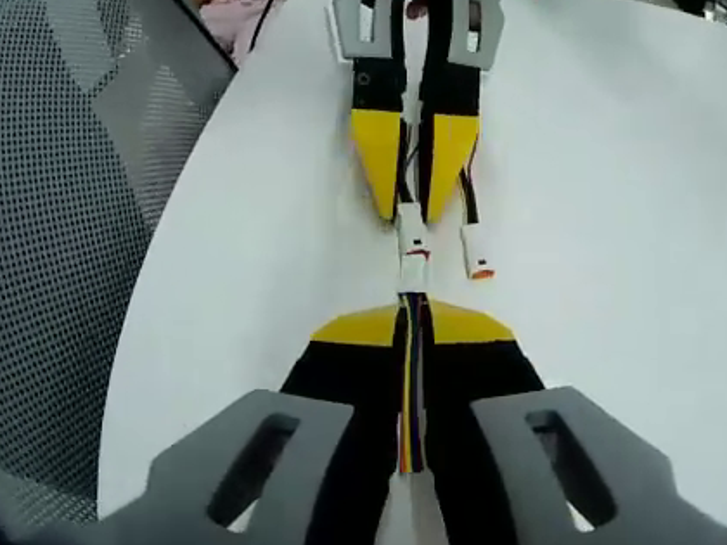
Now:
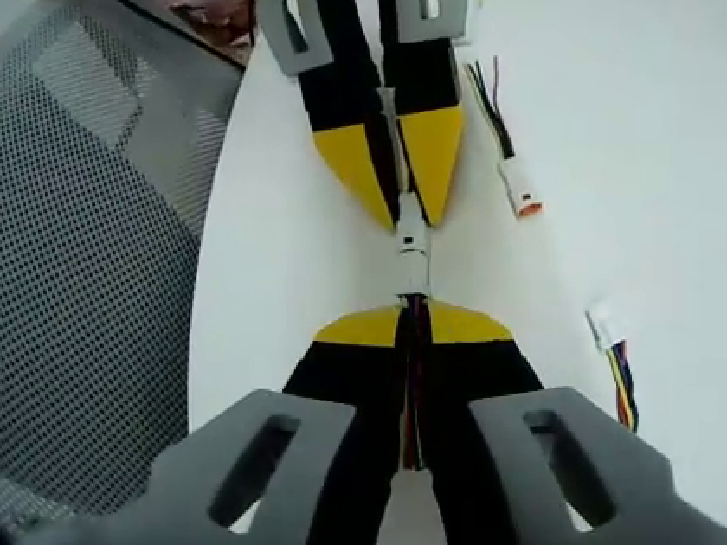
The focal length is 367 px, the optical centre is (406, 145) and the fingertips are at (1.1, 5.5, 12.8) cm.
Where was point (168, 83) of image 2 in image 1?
[158, 52]
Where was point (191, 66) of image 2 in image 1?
[184, 43]
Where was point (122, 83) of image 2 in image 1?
[107, 42]
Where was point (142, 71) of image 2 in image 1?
[133, 34]
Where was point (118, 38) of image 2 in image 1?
out of view
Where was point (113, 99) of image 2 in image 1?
[97, 50]
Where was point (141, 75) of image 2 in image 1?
[130, 37]
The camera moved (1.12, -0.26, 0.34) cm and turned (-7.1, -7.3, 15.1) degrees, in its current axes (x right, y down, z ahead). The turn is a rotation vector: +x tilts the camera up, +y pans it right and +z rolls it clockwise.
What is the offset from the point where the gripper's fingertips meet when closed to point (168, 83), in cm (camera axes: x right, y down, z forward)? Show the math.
In image 1: (158, 52)
Lens distortion: too large to triangulate
Estimated depth ≈ 23.0 cm
Right of the camera ≈ -17.8 cm
Down from the camera ≈ -4.6 cm
Offset = (right, down, depth) − fingertips = (-17.8, -4.6, 23.0) − (1.1, 5.5, 12.8) = (-18.9, -10.1, 10.2) cm
Would the fingertips close on that exact spot? no
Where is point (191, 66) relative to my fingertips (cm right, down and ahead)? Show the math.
In image 1: (184, 43)
Lens distortion: too large to triangulate
Estimated depth ≈ 25.0 cm
Right of the camera ≈ -17.1 cm
Down from the camera ≈ -6.3 cm
Offset = (right, down, depth) − fingertips = (-17.1, -6.3, 25.0) − (1.1, 5.5, 12.8) = (-18.2, -11.8, 12.2) cm
Would the fingertips close on that exact spot? no
